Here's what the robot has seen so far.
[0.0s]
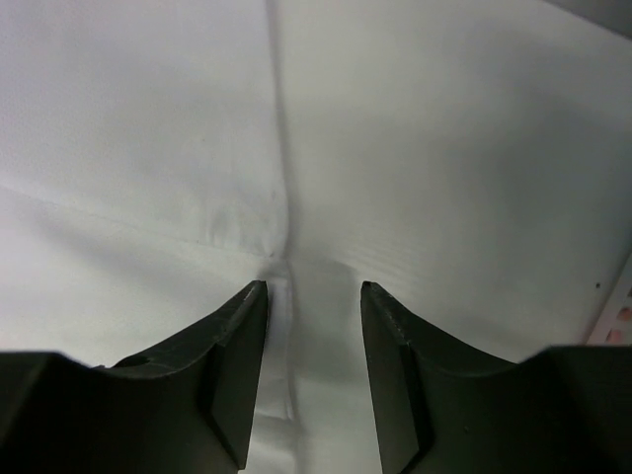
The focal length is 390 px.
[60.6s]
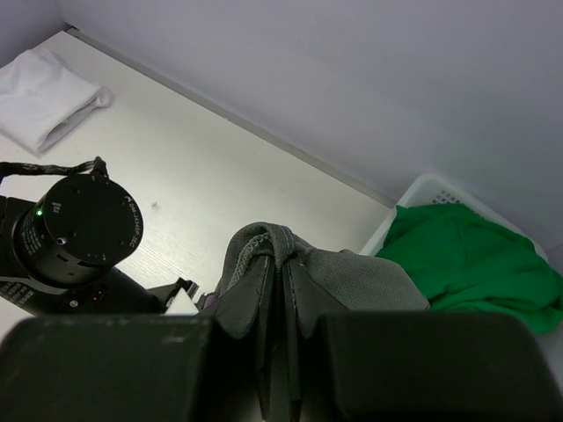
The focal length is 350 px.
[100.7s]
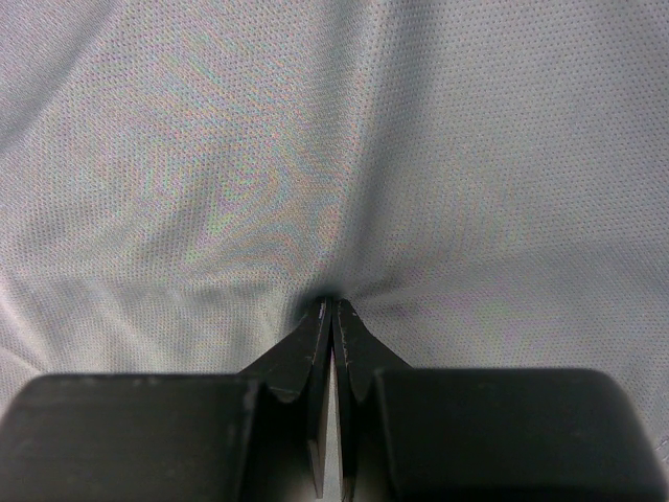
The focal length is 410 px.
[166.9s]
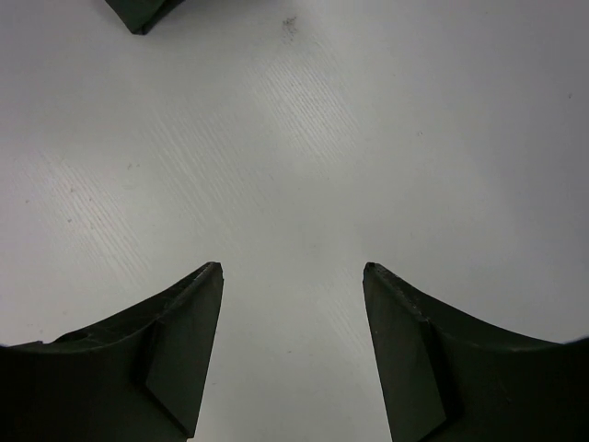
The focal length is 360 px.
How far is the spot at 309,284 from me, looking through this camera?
About 30.1 cm.
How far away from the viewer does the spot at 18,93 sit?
About 29.9 cm.
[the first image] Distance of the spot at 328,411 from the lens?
About 16.3 cm.
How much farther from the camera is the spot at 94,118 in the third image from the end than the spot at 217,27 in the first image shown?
56.4 cm.
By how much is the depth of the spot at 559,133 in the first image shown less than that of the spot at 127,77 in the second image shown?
61.0 cm.
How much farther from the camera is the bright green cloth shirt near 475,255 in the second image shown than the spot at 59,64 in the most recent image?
23.9 cm.
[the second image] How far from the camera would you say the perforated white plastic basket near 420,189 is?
About 63.8 cm.
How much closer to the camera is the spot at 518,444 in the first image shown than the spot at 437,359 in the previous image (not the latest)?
12.2 cm.
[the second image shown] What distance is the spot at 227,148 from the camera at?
About 73.2 cm.
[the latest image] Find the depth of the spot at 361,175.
About 30.0 cm.
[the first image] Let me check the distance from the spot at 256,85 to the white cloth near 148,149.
About 4.9 cm.
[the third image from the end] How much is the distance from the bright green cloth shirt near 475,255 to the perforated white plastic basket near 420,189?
About 15.5 cm.
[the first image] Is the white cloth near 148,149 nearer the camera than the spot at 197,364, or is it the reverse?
The spot at 197,364.
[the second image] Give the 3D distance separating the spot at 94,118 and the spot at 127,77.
About 13.6 cm.
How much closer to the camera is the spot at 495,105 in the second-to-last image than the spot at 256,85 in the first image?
3.5 cm.
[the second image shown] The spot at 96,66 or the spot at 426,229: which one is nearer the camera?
The spot at 426,229.
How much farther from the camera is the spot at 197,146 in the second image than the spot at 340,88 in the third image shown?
60.2 cm.
